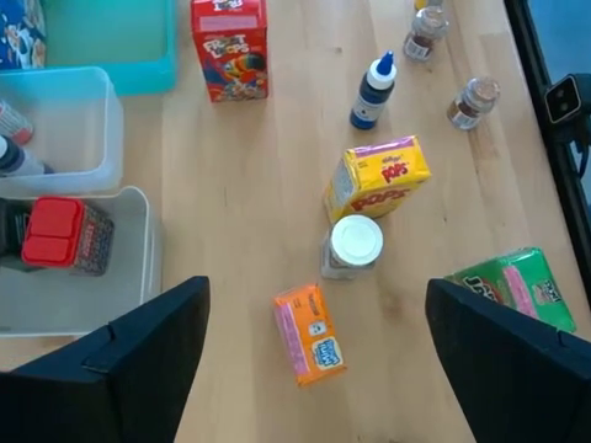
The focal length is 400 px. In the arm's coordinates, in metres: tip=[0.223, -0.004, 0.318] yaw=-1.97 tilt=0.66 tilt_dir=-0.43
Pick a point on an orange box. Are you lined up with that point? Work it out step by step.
Orange box: at (304, 321)
Spot straight below the gripper: (289, 333)
Error right in the image ≈ 0.012 m
Error up in the image ≈ 0.010 m
Image right, in the arm's axes = (cos(yaw), sin(yaw)) = (cos(-1.97), sin(-1.97)) = (-0.389, -0.921)
Image up, in the arm's axes = (-sin(yaw), cos(yaw)) = (0.921, -0.389)
Move = error right × image right + error up × image up = 0.012 × (-0.389, -0.921) + 0.010 × (0.921, -0.389) = (0.005, -0.015) m
Goal = tip + move = (0.223, -0.004) + (0.005, -0.015) = (0.228, -0.019) m
Distance to move = √(0.005² + (-0.015)²) = 0.016 m
Lined up (within 0.02 m)? 0.016 < 0.02, so yes
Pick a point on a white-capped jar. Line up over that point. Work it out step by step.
White-capped jar: at (353, 240)
Spot straight below the gripper: (289, 333)
Error right in the image ≈ 0.058 m
Error up in the image ≈ 0.079 m
Image right, in the arm's axes = (cos(yaw), sin(yaw)) = (cos(-1.97), sin(-1.97)) = (-0.389, -0.921)
Image up, in the arm's axes = (-sin(yaw), cos(yaw)) = (0.921, -0.389)
Move = error right × image right + error up × image up = 0.058 × (-0.389, -0.921) + 0.079 × (0.921, -0.389) = (0.050, -0.084) m
Goal = tip + move = (0.223, -0.004) + (0.050, -0.084) = (0.273, -0.088) m
Distance to move = √(0.050² + (-0.084)²) = 0.098 m
Lined up already (within 0.02 m)? 0.098 ≥ 0.02, so no
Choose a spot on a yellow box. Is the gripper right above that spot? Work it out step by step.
Yellow box: at (383, 170)
Spot straight below the gripper: (289, 333)
Error right in the image ≈ 0.082 m
Error up in the image ≈ 0.135 m
Image right, in the arm's axes = (cos(yaw), sin(yaw)) = (cos(-1.97), sin(-1.97)) = (-0.389, -0.921)
Image up, in the arm's axes = (-sin(yaw), cos(yaw)) = (0.921, -0.389)
Move = error right × image right + error up × image up = 0.082 × (-0.389, -0.921) + 0.135 × (0.921, -0.389) = (0.092, -0.128) m
Goal = tip + move = (0.223, -0.004) + (0.092, -0.128) = (0.315, -0.132) m
Distance to move = √(0.092² + (-0.128)²) = 0.158 m
Lined up (within 0.02 m)? 0.158 ≥ 0.02, so no
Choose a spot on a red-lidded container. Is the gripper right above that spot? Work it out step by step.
Red-lidded container: at (69, 228)
Spot straight below the gripper: (289, 333)
Error right in the image ≈ -0.200 m
Error up in the image ≈ 0.097 m
Image right, in the arm's axes = (cos(yaw), sin(yaw)) = (cos(-1.97), sin(-1.97)) = (-0.389, -0.921)
Image up, in the arm's axes = (-sin(yaw), cos(yaw)) = (0.921, -0.389)
Move = error right × image right + error up × image up = -0.200 × (-0.389, -0.921) + 0.097 × (0.921, -0.389) = (0.167, 0.146) m
Goal = tip + move = (0.223, -0.004) + (0.167, 0.146) = (0.390, 0.142) m
Distance to move = √(0.167² + 0.146²) = 0.222 m
Lined up (within 0.02 m)? 0.222 ≥ 0.02, so no
